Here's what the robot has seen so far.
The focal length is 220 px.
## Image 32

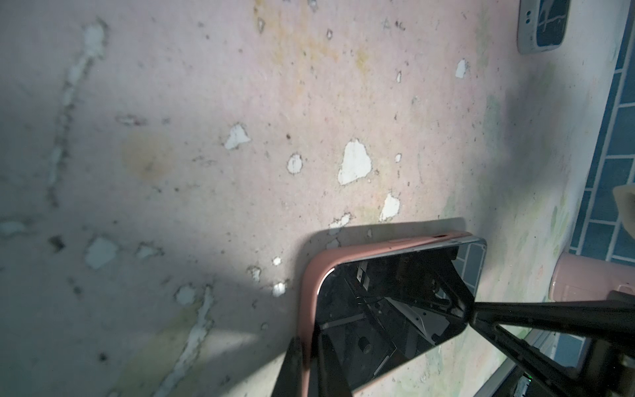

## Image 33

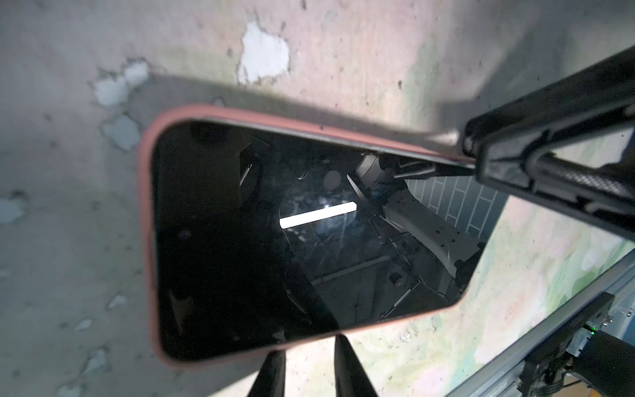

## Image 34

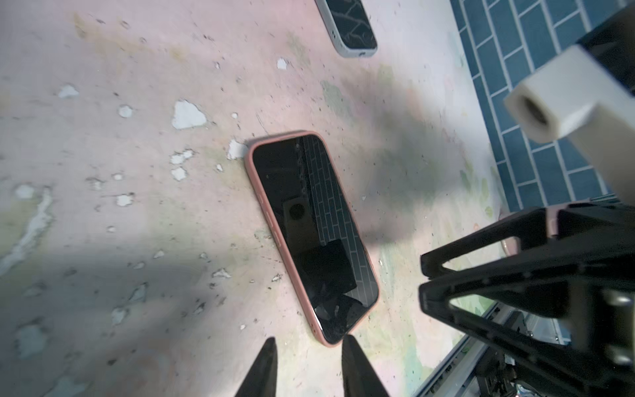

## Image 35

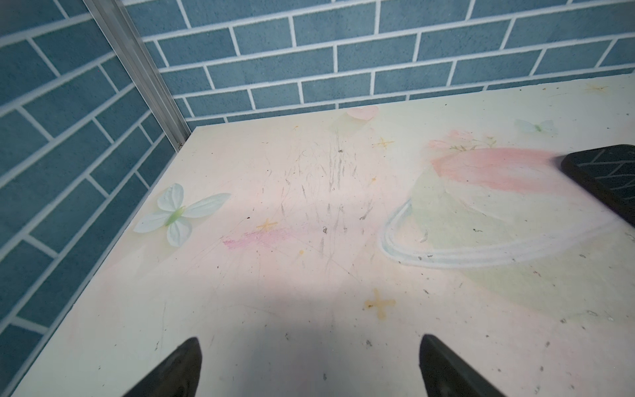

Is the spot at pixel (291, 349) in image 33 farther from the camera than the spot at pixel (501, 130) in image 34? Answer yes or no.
no

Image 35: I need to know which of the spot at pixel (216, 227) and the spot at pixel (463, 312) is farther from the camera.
the spot at pixel (216, 227)

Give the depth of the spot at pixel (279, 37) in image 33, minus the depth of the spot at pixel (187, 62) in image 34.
-8.6 cm

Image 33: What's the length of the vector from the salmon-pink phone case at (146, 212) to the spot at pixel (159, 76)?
about 3.4 cm

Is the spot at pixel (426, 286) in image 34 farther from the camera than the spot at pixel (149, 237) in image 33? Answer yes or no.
yes

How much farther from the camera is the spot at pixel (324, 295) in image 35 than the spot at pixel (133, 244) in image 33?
12.6 cm

